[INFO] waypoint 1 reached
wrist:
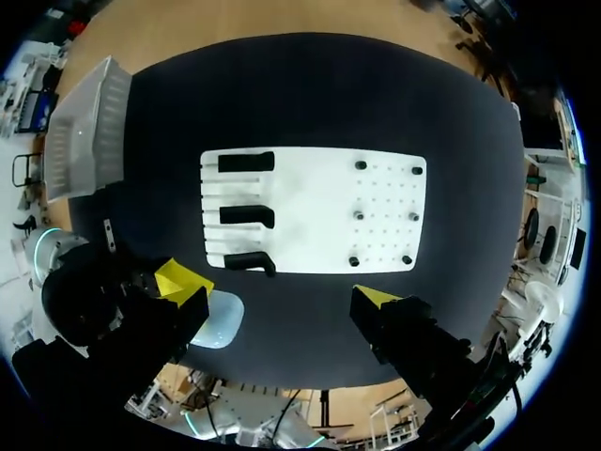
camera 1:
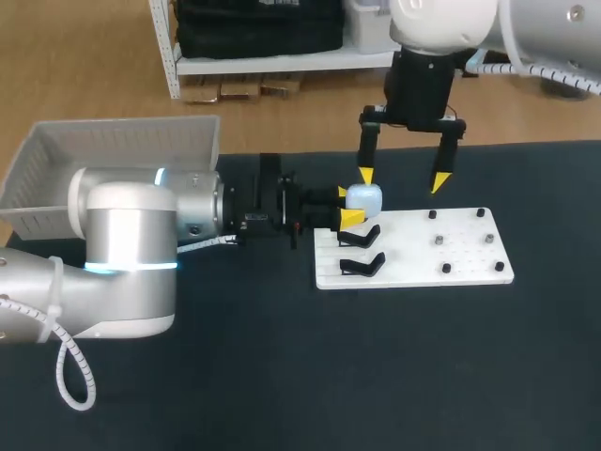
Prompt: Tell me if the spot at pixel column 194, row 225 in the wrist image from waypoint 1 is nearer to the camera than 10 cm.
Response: no

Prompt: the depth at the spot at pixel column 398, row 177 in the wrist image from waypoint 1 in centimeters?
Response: 21.8 cm

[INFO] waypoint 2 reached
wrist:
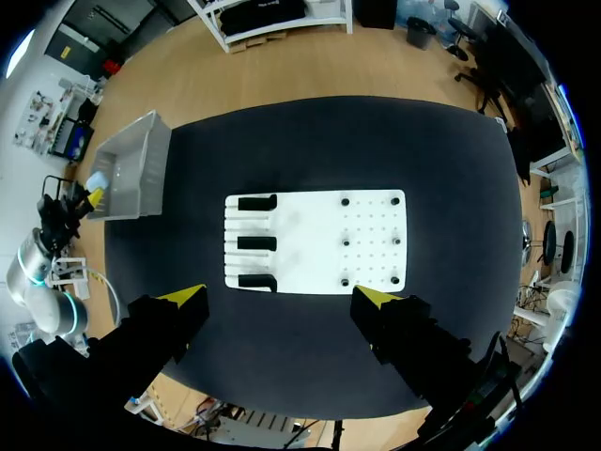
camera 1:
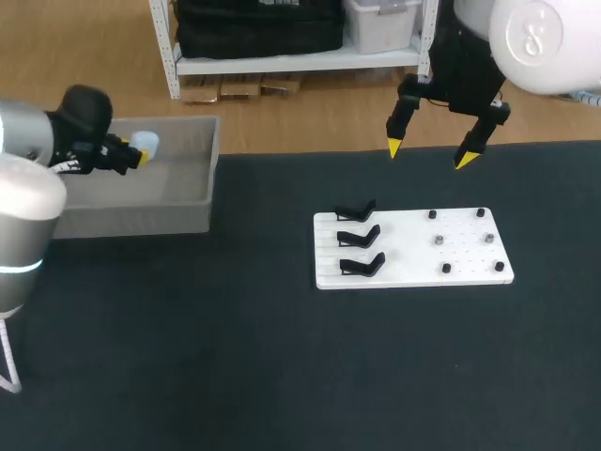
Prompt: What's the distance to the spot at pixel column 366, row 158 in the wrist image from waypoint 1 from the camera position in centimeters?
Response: 21.8 cm

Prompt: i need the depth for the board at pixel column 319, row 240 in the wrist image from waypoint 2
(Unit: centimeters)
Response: 29.6 cm

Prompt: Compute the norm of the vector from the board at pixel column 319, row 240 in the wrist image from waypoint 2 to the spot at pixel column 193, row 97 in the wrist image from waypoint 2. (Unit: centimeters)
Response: 178.2 cm

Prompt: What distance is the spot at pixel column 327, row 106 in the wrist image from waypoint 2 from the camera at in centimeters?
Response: 31.8 cm

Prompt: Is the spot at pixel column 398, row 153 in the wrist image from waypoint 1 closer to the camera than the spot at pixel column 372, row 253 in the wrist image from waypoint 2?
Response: yes

